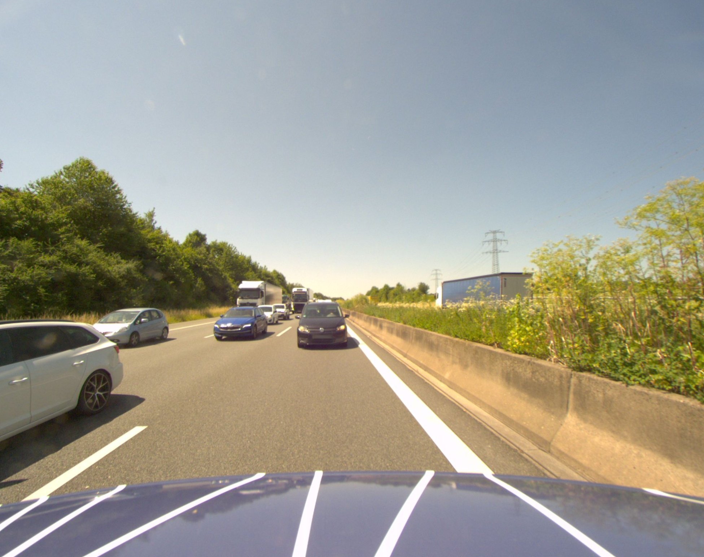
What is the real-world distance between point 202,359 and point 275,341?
4.90 meters

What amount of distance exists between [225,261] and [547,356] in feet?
232

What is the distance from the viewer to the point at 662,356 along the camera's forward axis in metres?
3.02

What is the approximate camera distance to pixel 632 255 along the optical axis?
3005 millimetres

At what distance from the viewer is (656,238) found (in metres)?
3.03

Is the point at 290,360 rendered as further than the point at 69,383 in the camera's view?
Yes

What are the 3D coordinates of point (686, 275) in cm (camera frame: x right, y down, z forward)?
(259, -1, 288)

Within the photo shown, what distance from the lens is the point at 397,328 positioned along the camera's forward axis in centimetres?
1133

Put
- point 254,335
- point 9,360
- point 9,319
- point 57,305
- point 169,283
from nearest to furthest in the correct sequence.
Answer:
point 9,360 → point 254,335 → point 9,319 → point 57,305 → point 169,283

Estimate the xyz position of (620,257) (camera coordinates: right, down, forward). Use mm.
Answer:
(2369, -171, 3240)

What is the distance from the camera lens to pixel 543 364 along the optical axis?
4.07 metres

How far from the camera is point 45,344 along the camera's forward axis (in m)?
3.86

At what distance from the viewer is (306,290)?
49234 mm

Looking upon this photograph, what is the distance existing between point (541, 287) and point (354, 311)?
2690cm

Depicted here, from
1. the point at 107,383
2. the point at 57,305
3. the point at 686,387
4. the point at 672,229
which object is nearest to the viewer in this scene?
the point at 686,387

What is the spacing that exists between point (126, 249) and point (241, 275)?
42.5 meters

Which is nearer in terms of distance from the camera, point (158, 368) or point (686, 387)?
point (686, 387)

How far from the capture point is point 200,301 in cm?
4527

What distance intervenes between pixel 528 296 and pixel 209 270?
56472mm

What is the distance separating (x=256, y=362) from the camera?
8990 mm

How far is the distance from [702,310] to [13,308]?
25221mm

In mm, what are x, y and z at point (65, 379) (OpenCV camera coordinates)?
(-3741, 1293, 3798)

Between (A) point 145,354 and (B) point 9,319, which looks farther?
(B) point 9,319
